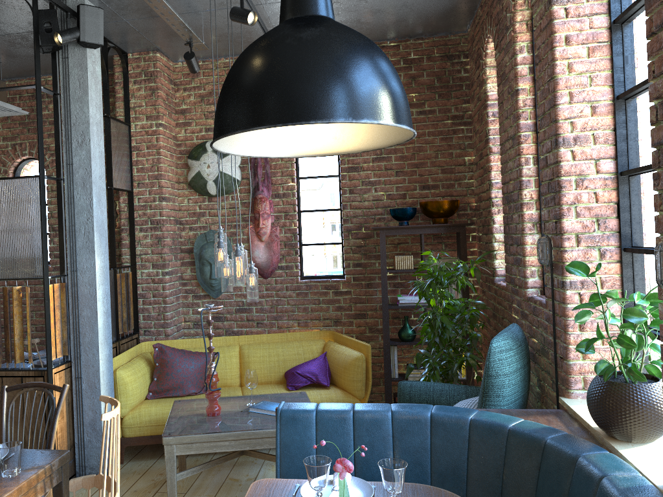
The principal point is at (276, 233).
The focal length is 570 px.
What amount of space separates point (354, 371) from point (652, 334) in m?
2.52

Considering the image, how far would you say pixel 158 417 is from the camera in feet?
13.9

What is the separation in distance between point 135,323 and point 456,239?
9.46 ft

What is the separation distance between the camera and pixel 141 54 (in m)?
5.07

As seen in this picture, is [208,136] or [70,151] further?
[208,136]

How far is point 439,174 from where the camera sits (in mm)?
4973

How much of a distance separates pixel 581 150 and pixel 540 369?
3.97 ft

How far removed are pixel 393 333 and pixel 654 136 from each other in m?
3.55

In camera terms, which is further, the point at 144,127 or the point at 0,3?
the point at 144,127

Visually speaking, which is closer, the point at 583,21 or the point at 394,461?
the point at 394,461

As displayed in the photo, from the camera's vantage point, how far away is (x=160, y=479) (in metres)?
3.90

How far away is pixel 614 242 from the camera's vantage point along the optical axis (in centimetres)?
258

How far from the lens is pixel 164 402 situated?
4.36 meters

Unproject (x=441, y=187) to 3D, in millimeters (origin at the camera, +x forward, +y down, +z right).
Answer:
(4975, -400, 1428)

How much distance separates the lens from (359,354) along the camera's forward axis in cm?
442

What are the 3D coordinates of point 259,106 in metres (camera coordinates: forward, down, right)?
(1.27, -0.28, -0.04)

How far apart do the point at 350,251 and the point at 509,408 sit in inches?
99.9

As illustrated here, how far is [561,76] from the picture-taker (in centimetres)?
263

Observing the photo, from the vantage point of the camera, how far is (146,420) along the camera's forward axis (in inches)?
166

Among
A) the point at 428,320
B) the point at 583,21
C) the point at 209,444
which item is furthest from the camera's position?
the point at 428,320

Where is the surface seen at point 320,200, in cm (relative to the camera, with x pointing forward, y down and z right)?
(528, -30, 40)

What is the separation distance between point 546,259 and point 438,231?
6.20ft

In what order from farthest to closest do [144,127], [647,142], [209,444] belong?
[144,127] → [209,444] → [647,142]
